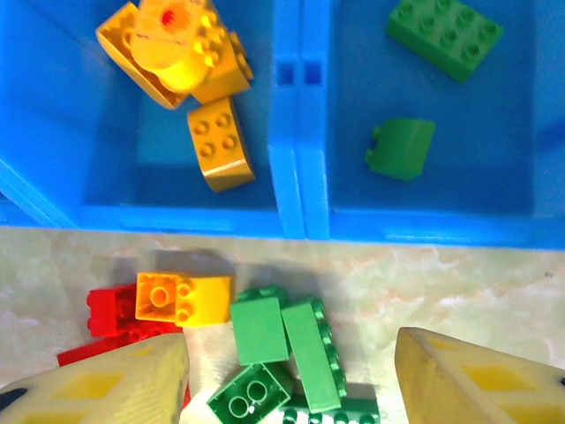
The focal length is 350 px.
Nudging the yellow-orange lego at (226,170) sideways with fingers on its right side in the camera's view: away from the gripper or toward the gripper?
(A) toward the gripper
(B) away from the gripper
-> B
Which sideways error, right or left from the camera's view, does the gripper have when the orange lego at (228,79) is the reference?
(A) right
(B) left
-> A
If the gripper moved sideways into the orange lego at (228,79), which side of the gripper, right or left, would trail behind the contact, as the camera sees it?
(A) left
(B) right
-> B
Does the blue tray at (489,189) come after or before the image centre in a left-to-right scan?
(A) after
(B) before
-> A
